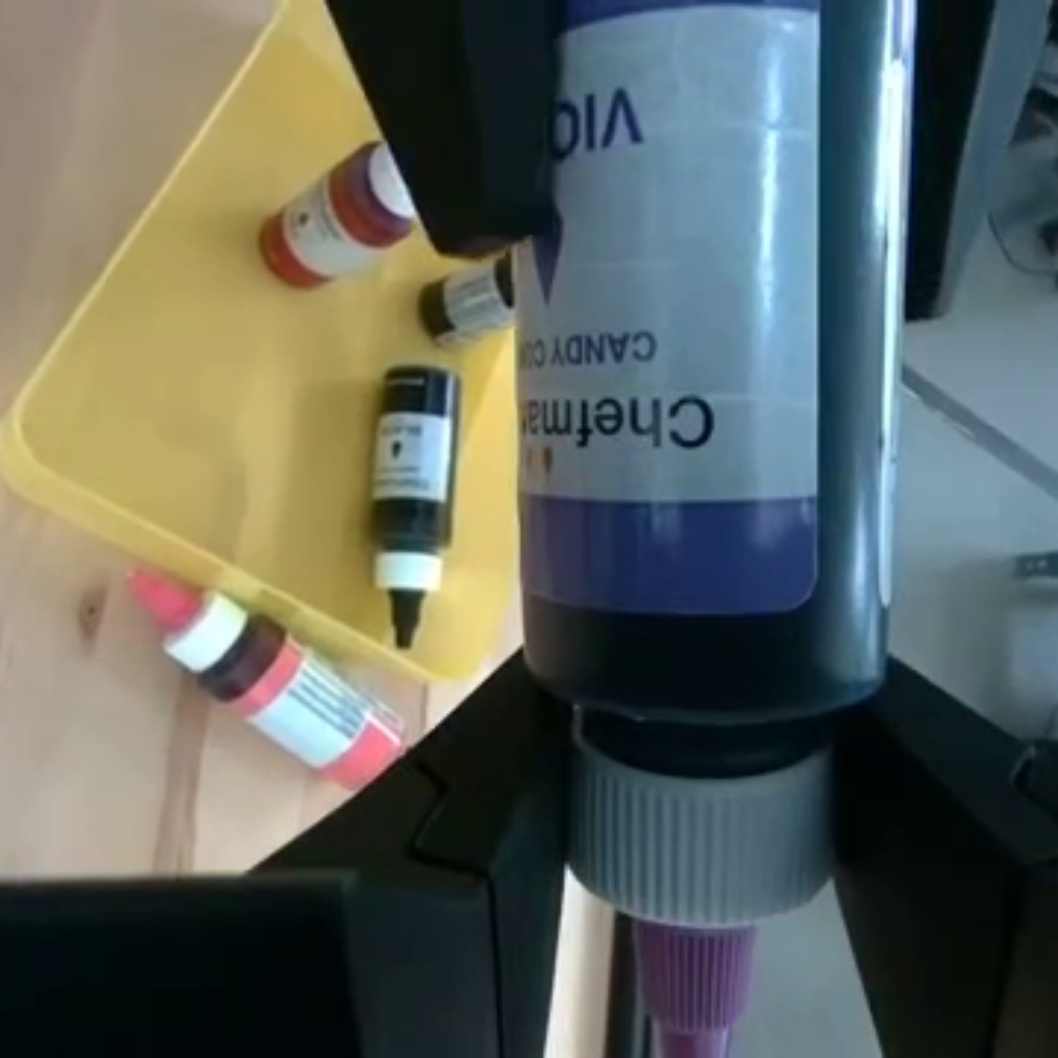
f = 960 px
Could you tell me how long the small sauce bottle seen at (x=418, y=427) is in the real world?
It's 12.1 cm long.
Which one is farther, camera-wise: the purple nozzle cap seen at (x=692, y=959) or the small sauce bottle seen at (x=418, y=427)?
The small sauce bottle lies farther out.
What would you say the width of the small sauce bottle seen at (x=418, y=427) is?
Around 3.2 cm across.
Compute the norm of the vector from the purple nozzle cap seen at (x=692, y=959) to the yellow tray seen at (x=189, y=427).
About 34.1 cm apart.
